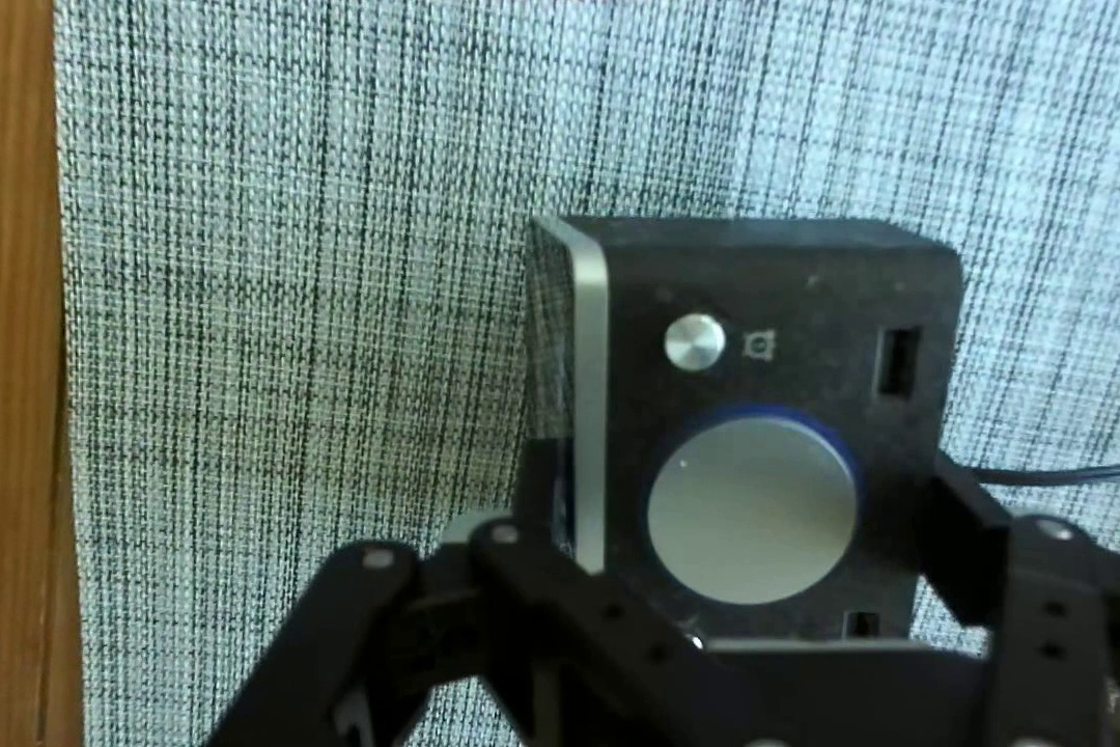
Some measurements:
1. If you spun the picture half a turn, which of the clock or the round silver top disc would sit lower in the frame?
the clock
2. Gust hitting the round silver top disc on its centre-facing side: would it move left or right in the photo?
right
